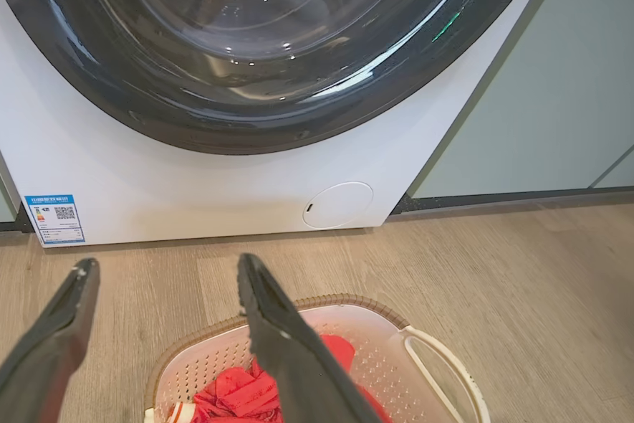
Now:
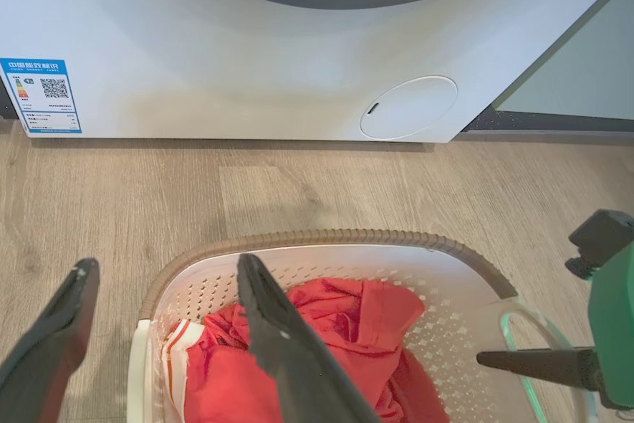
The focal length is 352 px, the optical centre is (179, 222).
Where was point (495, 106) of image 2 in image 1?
[410, 195]
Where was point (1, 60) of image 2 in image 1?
[25, 197]
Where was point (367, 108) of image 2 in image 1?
[305, 208]
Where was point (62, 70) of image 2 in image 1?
[71, 201]
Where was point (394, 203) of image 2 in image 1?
[343, 279]
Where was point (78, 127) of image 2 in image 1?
[82, 238]
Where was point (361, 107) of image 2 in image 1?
[300, 207]
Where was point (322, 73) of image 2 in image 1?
[262, 187]
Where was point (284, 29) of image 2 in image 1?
[227, 164]
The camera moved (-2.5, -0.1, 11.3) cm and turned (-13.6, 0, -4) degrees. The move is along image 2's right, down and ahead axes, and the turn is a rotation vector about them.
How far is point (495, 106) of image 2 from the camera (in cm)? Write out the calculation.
Same point in image 1: (410, 195)
Lens distortion: too large to triangulate
Estimated depth ~ 45.6 cm
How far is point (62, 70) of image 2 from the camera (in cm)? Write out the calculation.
Same point in image 1: (71, 201)
Lens distortion: small
Without the rotation = (71, 201) rotated by (13.6, 0, 4) degrees = (71, 106)
Disparity in y = 106 - 70 = 36 px
Pixels from centre = 106 - 222 = -116 px
Depth = (focal length * move down - pixels from centre * move ahead) / disparity = (352 * (-0.1) - (-116) * 11.3) / 36 = (-35.2 - (-1310.8)) / 36 = 1275.6 / 36 = 35.4 cm
